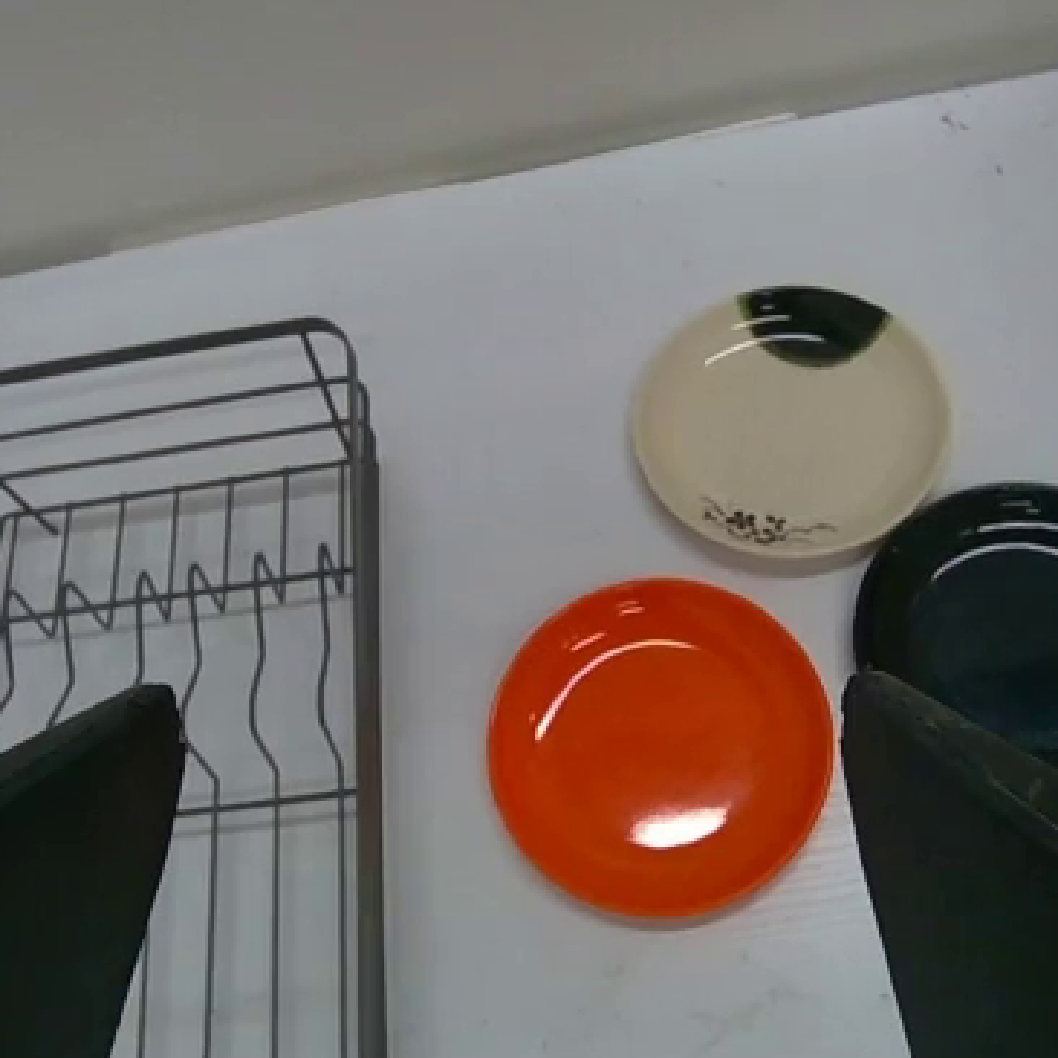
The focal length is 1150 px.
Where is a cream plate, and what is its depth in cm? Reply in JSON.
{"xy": [790, 414], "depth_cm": 56.5}
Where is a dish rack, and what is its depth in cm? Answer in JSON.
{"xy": [59, 533], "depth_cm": 61.7}
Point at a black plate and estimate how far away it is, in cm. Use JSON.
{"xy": [1036, 605], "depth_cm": 50.5}
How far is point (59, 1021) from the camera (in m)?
0.111
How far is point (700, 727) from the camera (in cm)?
50.8
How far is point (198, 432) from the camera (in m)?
0.629
